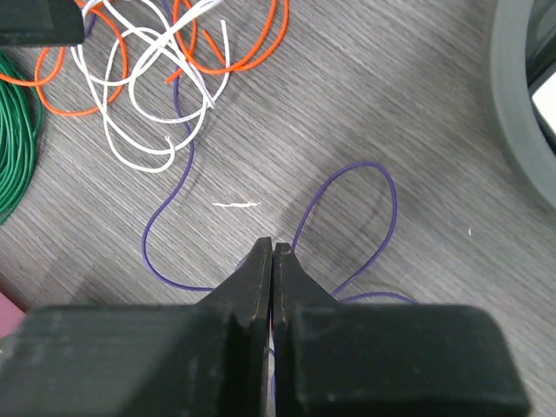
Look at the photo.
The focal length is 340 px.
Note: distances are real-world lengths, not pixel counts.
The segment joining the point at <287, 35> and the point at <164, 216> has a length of 0.113 m.
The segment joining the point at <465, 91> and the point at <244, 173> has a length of 0.108 m.
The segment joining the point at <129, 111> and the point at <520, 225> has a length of 0.201 m.
